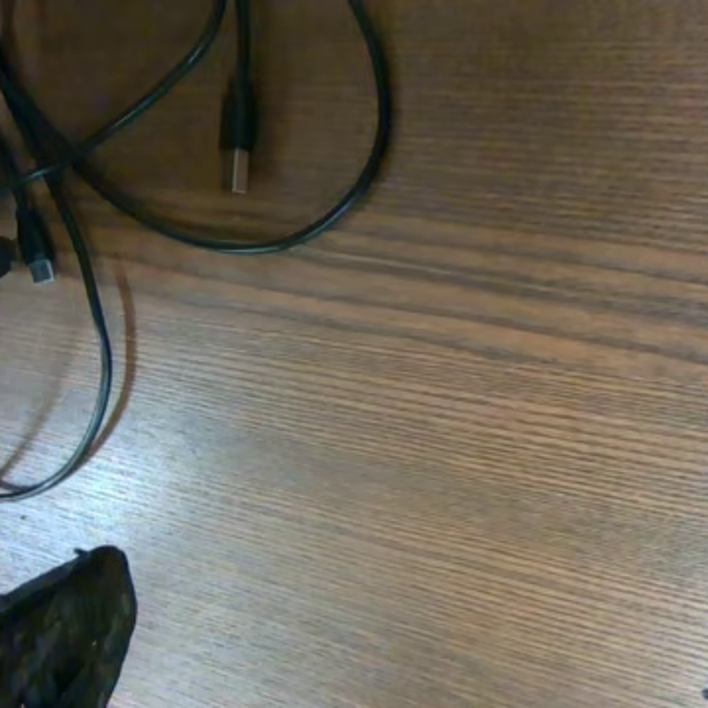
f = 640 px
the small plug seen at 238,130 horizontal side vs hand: left
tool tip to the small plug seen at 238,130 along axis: 5 inches
